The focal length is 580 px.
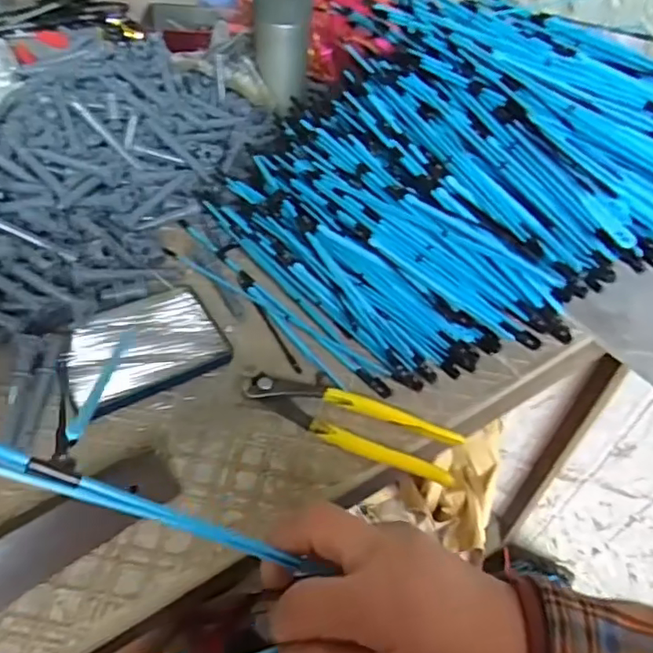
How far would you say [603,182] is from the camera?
0.450 meters

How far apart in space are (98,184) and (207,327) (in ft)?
0.640

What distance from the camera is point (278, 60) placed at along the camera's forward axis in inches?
27.16

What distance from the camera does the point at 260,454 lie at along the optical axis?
42.1 centimetres

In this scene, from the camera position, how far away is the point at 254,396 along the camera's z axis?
440mm

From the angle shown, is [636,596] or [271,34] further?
[636,596]

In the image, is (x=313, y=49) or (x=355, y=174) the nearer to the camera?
(x=355, y=174)

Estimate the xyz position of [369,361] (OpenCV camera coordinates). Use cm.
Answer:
(3.5, 2.9, 47.7)

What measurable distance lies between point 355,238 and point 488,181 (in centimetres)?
12.0

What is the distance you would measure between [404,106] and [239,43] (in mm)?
287

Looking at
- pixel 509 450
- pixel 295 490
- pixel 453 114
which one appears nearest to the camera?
pixel 295 490

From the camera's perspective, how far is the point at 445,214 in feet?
1.605

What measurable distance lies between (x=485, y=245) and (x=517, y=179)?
6.0cm

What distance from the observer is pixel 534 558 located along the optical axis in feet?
3.317

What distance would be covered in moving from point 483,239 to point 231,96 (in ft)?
1.291

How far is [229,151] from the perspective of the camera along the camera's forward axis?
0.646 m

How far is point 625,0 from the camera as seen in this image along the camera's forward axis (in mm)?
579

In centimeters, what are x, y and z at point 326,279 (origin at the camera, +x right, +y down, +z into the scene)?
(0.0, -4.2, 52.0)

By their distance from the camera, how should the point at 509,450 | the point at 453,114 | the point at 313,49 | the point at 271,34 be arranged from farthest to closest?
the point at 509,450 > the point at 313,49 > the point at 271,34 > the point at 453,114

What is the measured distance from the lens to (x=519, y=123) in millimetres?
481

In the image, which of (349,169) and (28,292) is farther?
(349,169)

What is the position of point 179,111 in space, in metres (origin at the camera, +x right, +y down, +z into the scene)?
(-0.162, -0.236, 0.639)

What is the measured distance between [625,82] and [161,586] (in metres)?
0.550
